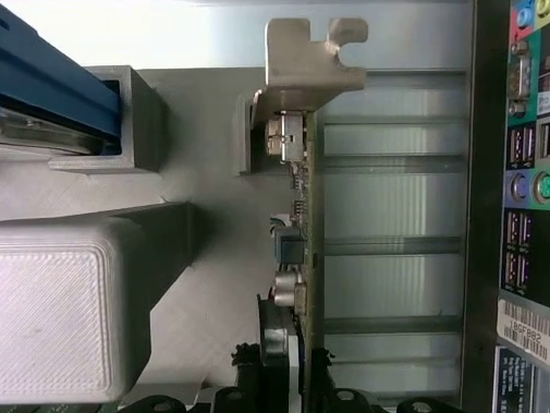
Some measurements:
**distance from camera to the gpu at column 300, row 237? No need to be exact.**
14 centimetres

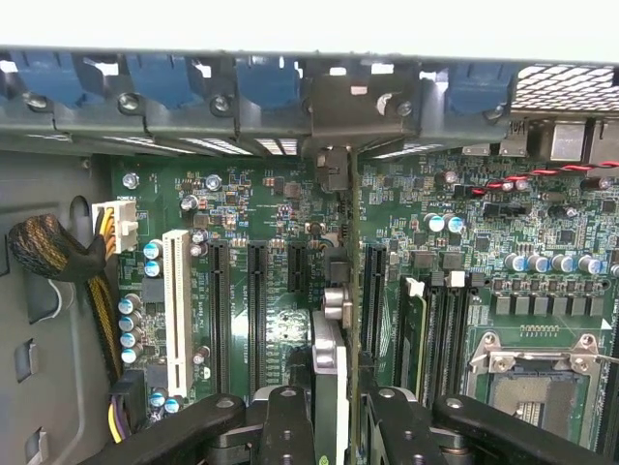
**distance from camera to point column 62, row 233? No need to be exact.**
14 centimetres

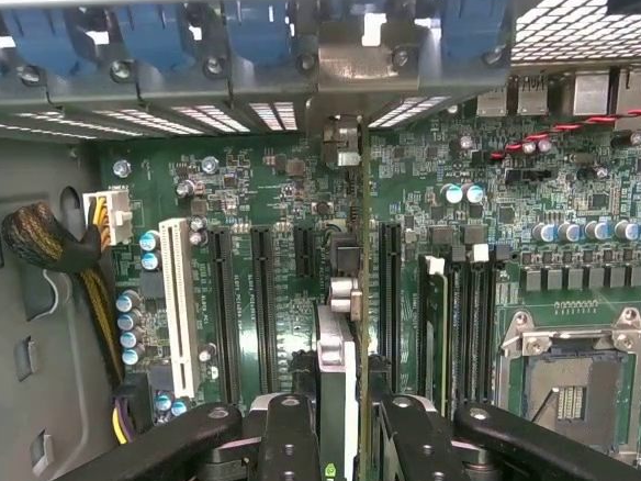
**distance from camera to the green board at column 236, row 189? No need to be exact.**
21 centimetres

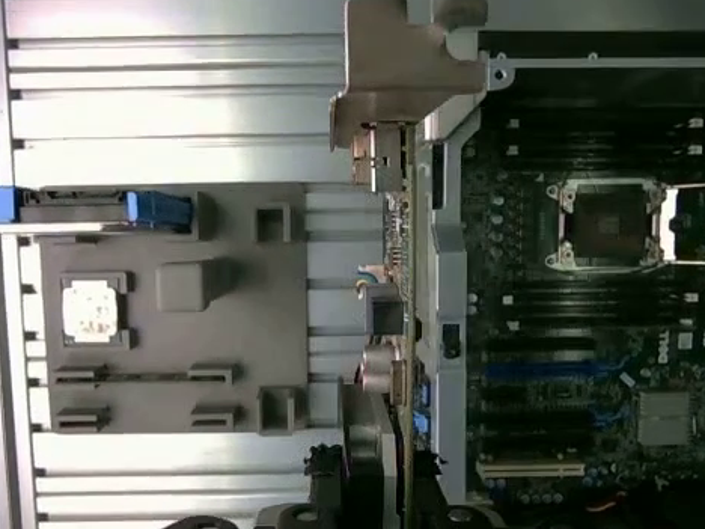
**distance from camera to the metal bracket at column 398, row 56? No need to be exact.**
12 centimetres

